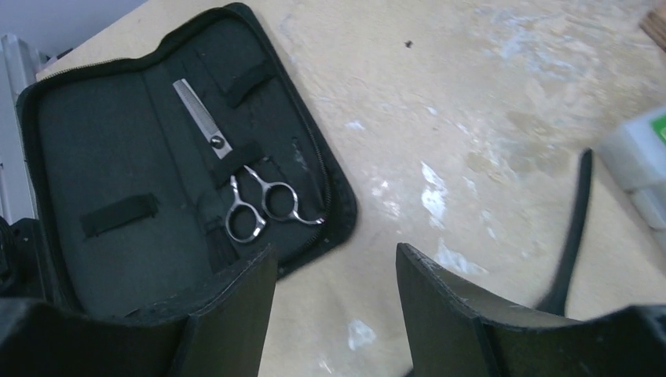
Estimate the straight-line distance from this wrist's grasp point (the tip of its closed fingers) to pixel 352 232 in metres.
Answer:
0.069

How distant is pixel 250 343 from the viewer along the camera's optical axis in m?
0.104

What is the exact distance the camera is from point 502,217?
0.198 metres

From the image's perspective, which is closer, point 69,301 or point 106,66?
point 69,301

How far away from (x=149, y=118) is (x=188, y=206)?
83 millimetres

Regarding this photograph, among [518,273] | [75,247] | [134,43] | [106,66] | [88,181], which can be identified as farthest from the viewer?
[134,43]

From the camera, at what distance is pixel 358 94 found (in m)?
0.238

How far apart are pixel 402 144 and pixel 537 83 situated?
91mm

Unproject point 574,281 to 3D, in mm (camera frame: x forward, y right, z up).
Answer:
(183, 127, -48)

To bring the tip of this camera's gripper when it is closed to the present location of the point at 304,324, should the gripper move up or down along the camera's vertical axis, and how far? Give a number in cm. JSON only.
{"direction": "down", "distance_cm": 5.5}

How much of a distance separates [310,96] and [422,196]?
108mm

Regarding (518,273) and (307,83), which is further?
(307,83)

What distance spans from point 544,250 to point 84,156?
0.305 m

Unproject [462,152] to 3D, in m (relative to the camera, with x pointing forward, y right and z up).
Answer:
(0.212, 0.077, 0.025)

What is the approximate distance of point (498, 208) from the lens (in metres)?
0.200

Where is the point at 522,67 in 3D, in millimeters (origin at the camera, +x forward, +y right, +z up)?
(215, 117, 80)

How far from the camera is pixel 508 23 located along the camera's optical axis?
22.4cm

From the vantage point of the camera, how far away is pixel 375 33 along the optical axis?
24.6 centimetres

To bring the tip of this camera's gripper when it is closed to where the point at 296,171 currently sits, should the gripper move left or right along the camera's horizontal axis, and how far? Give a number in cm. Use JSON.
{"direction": "left", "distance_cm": 2.6}

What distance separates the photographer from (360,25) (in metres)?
0.250

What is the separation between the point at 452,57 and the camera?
0.228m

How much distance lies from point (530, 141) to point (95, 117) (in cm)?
30.3

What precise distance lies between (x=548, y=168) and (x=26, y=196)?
399 mm

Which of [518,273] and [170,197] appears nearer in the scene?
[518,273]

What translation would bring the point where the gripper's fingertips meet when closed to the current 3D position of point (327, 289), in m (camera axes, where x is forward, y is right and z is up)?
(0.065, -0.005, -0.034)

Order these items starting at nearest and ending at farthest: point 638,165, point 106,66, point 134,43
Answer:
point 638,165 → point 106,66 → point 134,43

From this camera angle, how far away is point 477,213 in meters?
0.202
